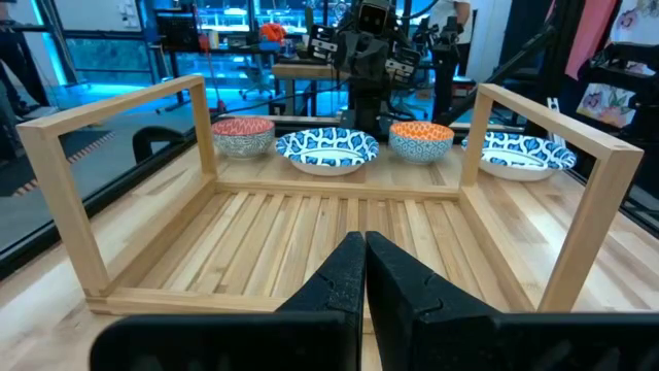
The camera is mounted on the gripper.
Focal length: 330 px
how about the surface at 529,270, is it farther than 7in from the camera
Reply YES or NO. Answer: YES
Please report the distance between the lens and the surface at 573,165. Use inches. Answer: Approximately 22.8in.
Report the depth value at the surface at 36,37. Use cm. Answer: 403.3cm.
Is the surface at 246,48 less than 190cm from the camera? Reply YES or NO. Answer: NO
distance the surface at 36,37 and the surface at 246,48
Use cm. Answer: My estimate is 254.7cm.
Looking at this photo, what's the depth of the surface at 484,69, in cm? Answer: Somewhere near 406.1cm.
